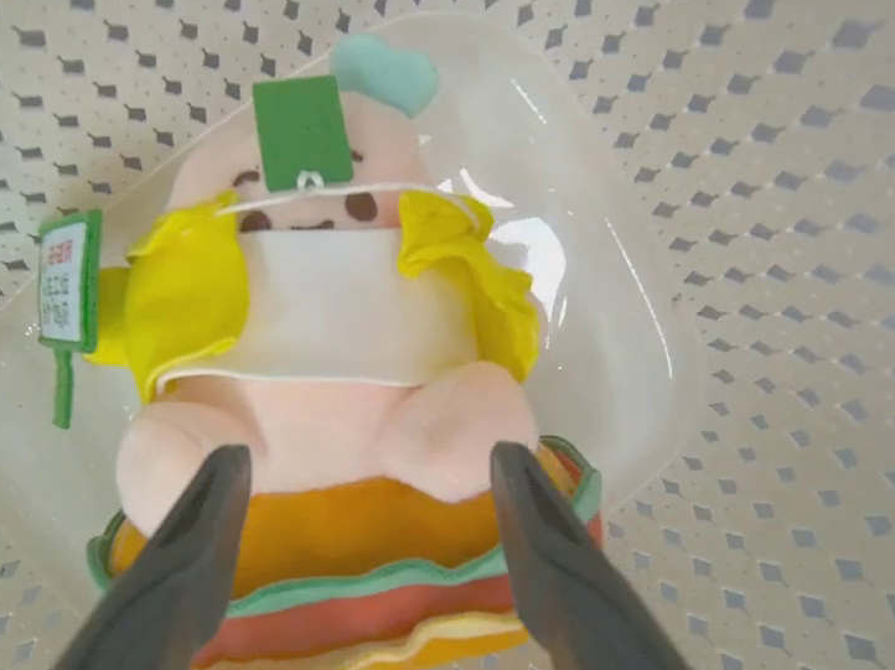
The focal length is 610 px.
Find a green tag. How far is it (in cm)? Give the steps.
Position in the image: (304, 141)
Opposite edges: (296, 78), (308, 176)
Span in the image = √((308 − 296)² + (176 − 78)²) = 99 px
True span ≈ 2.6 cm
Distance from the camera = focal length × true span ÷ span in the image = 610 × 2.6 ÷ 99 = 16.0 cm
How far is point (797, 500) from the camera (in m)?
0.168
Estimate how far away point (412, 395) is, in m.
0.151
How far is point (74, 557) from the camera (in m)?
0.246
